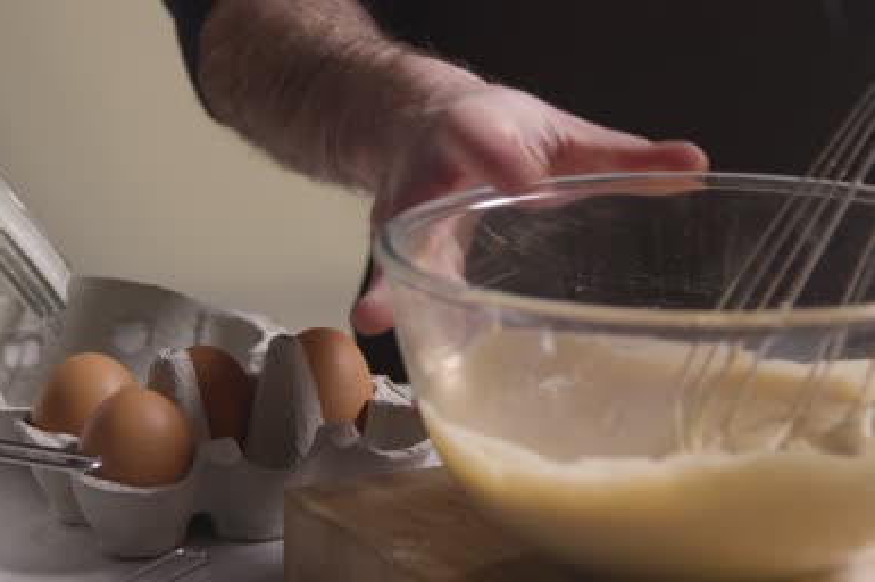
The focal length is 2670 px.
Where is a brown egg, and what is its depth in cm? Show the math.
Location: (139, 439)
Endpoints: (89, 419), (189, 460)
Size in pixels = √((189 − 89)² + (460 − 419)²) = 108 px
Real size ≈ 4.6 cm
Depth = focal length × real size / size in pixels = 2670 × 4.6 / 108 = 113.7 cm
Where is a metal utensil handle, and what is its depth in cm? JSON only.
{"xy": [12, 453], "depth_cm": 113.4}
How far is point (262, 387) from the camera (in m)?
1.190
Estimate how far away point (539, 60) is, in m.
1.559
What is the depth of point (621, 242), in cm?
113.4
